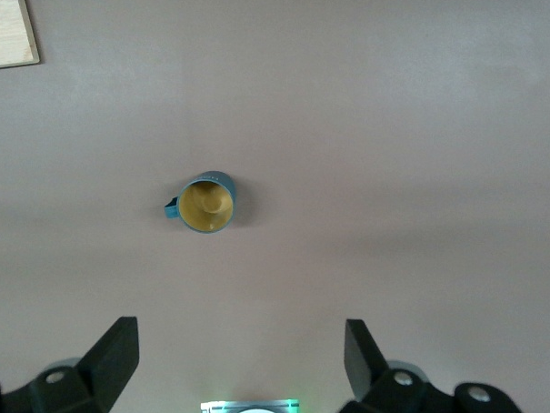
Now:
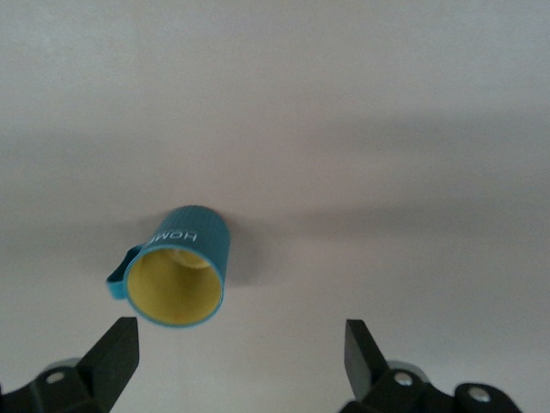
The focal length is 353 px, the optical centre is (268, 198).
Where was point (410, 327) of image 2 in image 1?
[356, 253]
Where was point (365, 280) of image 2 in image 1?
[323, 219]
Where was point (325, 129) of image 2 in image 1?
[292, 120]
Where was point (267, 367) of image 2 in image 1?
[261, 288]
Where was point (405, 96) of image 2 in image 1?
[337, 100]
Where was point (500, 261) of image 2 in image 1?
[409, 204]
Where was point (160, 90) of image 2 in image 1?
[195, 98]
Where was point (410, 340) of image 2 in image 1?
[358, 264]
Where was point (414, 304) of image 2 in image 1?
[357, 236]
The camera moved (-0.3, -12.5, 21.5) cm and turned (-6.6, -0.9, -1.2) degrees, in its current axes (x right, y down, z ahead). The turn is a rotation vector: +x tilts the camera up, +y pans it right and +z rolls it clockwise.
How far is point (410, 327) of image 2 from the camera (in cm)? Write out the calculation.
Same point in image 1: (356, 253)
Lens distortion: small
Corrected for the turn = (356, 253) rotated by (6.6, 0.9, 1.2) degrees = (360, 214)
Disparity in y = 214 − 327 = -113 px
Pixels from centre = 214 − 198 = 16 px
Depth = (focal length × move down − pixels from centre × move ahead) ÷ disparity = (353 × (-12.5) − 16 × 21.5) ÷ (-113) = (-4412.5 − 344) ÷ (-113) = -4756.5 ÷ (-113) = 42.1 cm
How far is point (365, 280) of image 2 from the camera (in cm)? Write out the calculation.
Same point in image 1: (323, 219)
Lens distortion: small
Corrected for the turn = (323, 219) rotated by (6.6, 0.9, 1.2) degrees = (329, 180)
Disparity in y = 180 − 280 = -100 px
Pixels from centre = 180 − 198 = -18 px
Depth = (focal length × move down − pixels from centre × move ahead) ÷ disparity = (353 × (-12.5) − (-18) × 21.5) ÷ (-100) = (-4412.5 − (-387)) ÷ (-100) = -4025.5 ÷ (-100) = 40.3 cm
